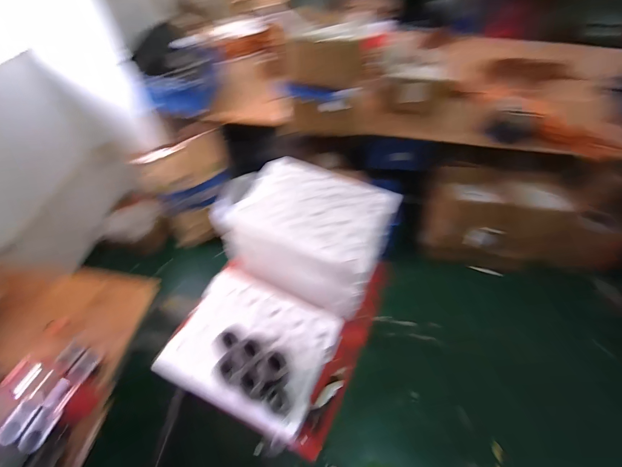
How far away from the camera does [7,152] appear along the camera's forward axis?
1353 mm

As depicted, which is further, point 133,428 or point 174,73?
point 174,73

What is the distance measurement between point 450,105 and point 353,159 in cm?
62.0

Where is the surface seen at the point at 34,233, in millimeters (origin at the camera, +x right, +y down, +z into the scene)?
(-1399, 1, 1498)

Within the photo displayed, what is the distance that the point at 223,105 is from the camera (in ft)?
4.836

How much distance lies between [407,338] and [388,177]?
91.4 cm

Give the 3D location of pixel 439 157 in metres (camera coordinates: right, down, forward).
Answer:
(0.670, -0.393, 1.542)

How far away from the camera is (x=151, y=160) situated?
1.432 m

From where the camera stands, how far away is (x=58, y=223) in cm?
158.7

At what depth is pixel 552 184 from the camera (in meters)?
1.800

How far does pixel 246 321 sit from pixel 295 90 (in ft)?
3.287

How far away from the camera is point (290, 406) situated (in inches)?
25.91

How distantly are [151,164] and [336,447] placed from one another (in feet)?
5.224

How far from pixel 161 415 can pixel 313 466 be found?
0.657 m

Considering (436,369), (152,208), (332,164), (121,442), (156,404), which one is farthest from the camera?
(332,164)

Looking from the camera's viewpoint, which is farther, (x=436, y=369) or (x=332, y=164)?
(x=332, y=164)

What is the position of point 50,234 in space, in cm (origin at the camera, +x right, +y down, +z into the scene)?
(-137.2, 0.3, 156.4)

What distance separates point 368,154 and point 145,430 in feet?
5.566

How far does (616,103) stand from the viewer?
5.329ft

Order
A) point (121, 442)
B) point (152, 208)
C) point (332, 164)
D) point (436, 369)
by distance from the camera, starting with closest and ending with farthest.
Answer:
1. point (121, 442)
2. point (436, 369)
3. point (152, 208)
4. point (332, 164)

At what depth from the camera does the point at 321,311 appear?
0.813 metres

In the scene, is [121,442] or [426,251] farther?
[426,251]

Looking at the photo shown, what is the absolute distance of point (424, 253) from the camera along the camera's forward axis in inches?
79.34
